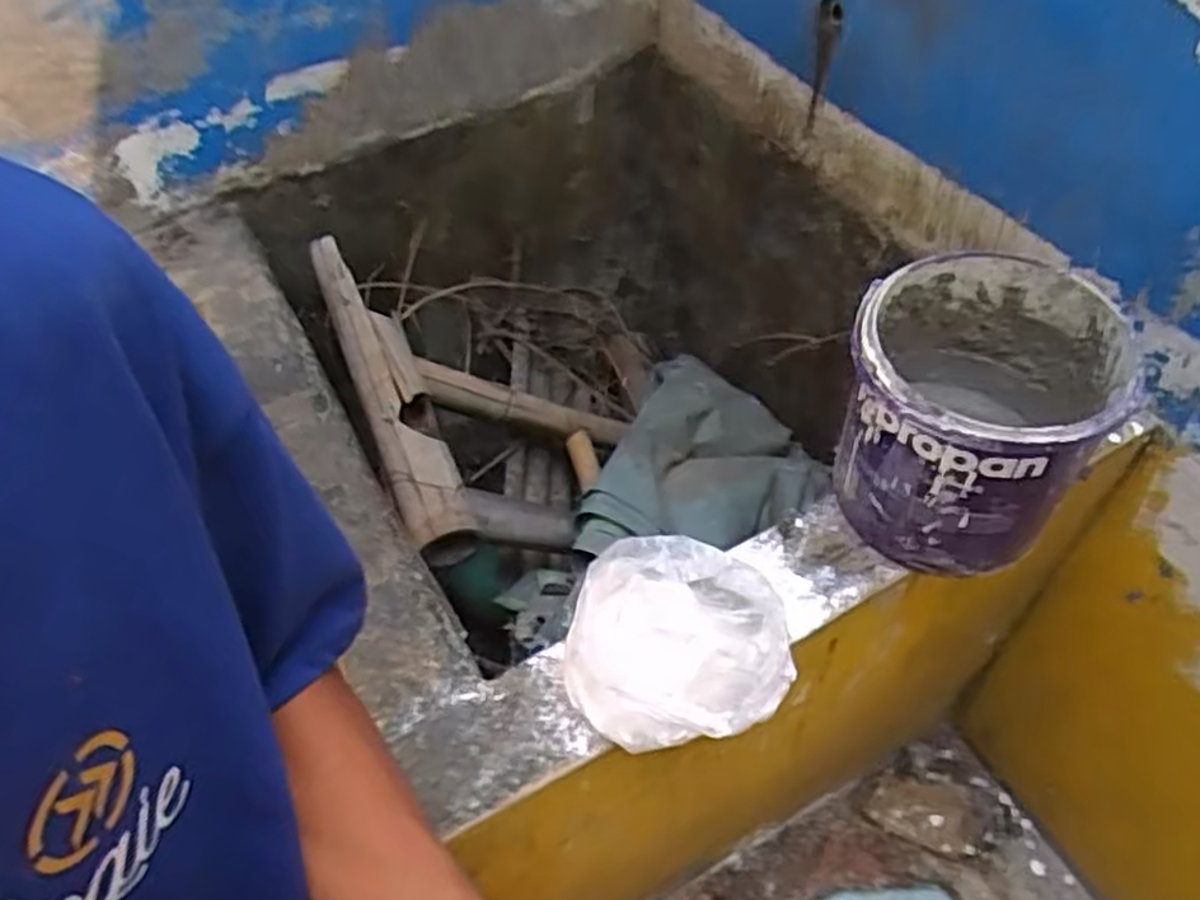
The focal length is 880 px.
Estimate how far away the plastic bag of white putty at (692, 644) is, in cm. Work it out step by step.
Edges: (560, 672), (797, 672)
Physical size ≈ 17.0 cm
Size in the image = 797 − 560 = 237 px
Distance from the camera = focal length × physical size ÷ size in the image = 880 × 17.0 ÷ 237 = 63.1 cm
